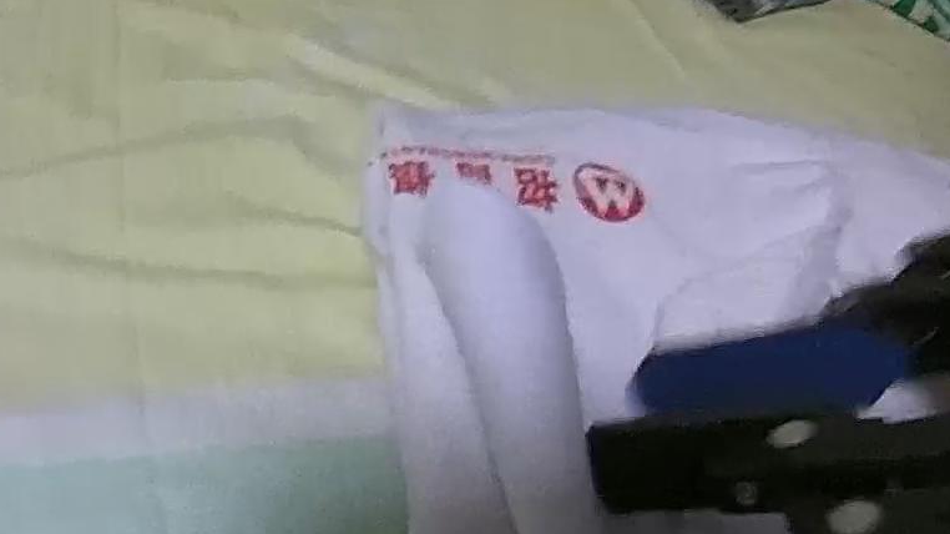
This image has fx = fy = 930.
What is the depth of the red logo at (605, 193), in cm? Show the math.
Physical span ≈ 2.0 cm
Endpoints: (573, 177), (641, 211)
Span in the image = √((641 - 573)² + (211 - 177)²) = 76 px
Distance = focal length · physical span / span in the image = 930 · 2.0 / 76 = 24.5 cm
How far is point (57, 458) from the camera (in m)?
0.20
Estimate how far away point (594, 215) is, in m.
0.23
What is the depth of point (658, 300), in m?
0.21
